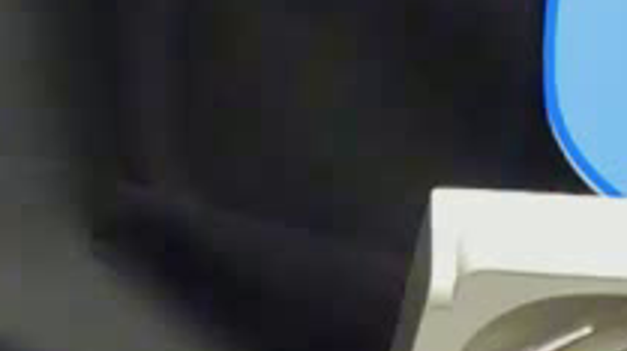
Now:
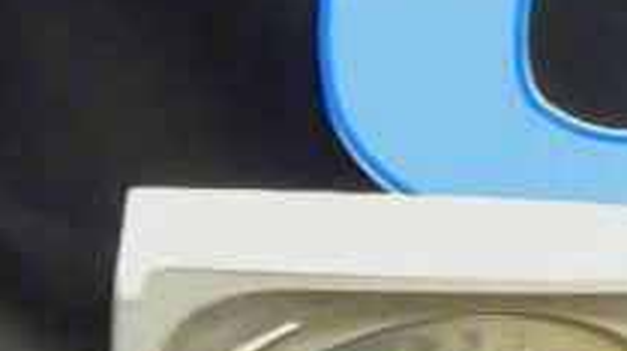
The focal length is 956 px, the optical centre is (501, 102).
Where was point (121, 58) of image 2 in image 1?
[328, 58]
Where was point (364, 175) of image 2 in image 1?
[581, 181]
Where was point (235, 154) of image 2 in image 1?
[448, 157]
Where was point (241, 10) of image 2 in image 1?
[464, 14]
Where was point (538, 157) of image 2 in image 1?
out of view
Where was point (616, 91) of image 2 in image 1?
out of view
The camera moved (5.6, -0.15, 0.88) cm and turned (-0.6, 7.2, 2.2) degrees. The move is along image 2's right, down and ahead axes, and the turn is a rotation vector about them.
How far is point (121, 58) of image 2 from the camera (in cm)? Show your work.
Match in image 1: (328, 58)
Lens distortion: too large to triangulate
Depth by eye ≈ 54.1 cm
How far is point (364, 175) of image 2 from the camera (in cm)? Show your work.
Match in image 1: (581, 181)
Lens distortion: too large to triangulate
Depth by eye ≈ 53.3 cm
